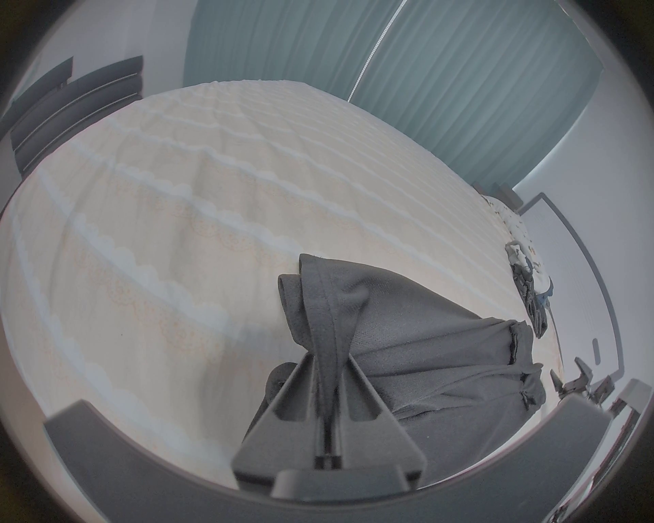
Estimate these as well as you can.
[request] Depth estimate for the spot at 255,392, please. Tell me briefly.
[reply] Roughly 8.4 centimeters.
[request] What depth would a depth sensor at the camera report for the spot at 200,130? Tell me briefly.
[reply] Roughly 19.2 centimeters.
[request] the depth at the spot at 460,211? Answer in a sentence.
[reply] It's about 45.2 centimeters away.
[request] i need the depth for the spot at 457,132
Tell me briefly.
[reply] Around 102.2 centimeters.
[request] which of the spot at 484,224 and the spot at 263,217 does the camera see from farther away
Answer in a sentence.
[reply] I'd go with the spot at 484,224.
